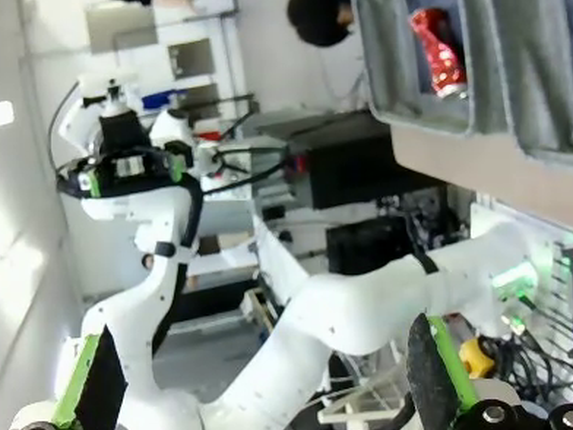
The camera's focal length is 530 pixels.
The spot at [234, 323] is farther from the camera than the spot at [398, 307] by 502.7 cm.
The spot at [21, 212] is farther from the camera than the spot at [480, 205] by 318.2 cm.
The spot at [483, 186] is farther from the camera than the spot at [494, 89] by 14.2 cm.
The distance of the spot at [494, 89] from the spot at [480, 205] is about 44.8 cm.
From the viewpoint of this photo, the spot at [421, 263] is 84.4 cm away.
